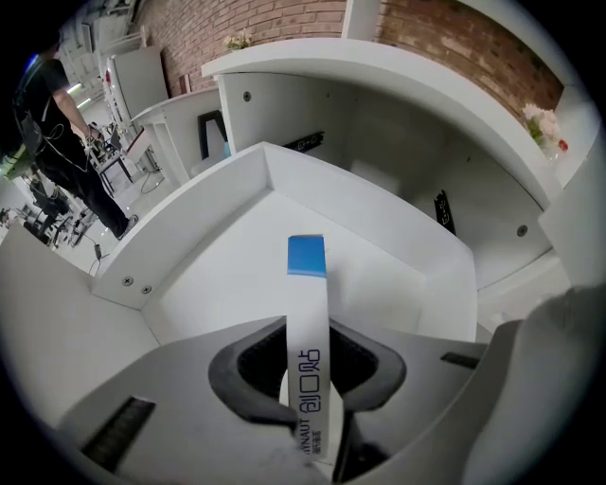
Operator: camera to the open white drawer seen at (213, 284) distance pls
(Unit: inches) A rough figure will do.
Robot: 6
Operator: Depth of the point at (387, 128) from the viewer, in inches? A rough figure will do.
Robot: 15
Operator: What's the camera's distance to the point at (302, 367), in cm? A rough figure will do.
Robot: 7
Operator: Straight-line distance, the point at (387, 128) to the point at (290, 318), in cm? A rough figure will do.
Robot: 60
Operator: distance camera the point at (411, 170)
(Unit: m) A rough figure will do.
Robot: 0.41
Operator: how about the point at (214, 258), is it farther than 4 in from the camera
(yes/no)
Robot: Yes
